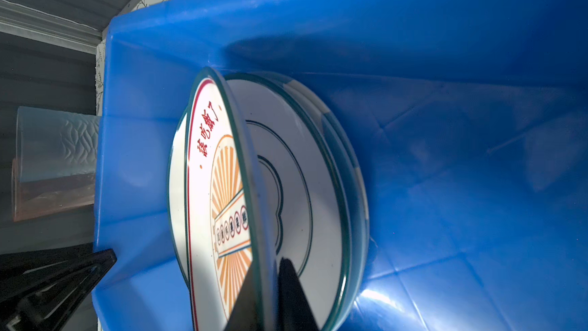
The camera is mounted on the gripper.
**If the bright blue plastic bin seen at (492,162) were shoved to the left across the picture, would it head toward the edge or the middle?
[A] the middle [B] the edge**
A

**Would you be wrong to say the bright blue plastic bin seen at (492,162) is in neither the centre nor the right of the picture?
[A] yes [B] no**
A

